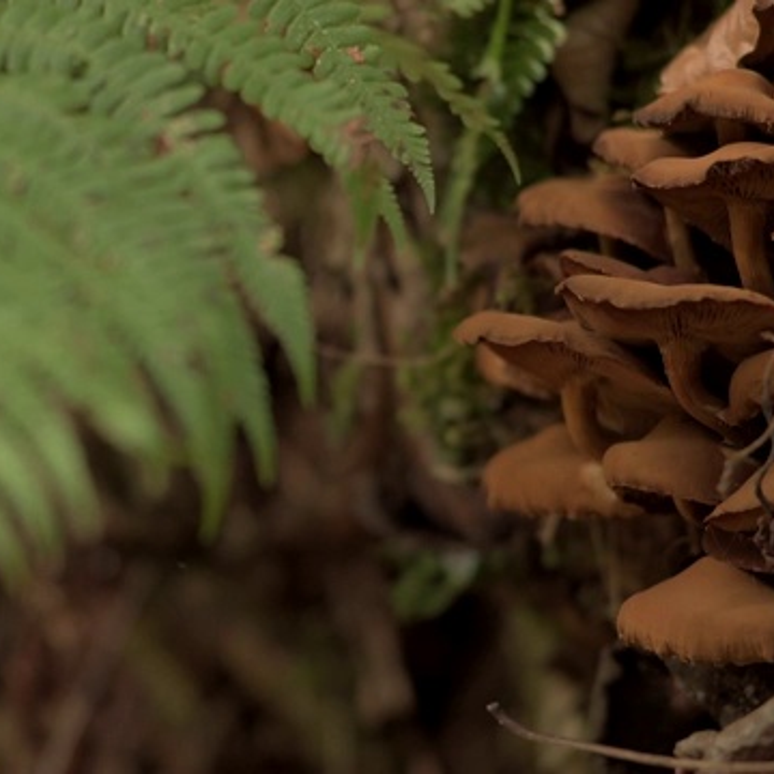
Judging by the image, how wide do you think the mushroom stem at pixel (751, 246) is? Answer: 0.7 centimeters
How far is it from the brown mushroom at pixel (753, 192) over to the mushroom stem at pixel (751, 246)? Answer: 1.4 centimeters
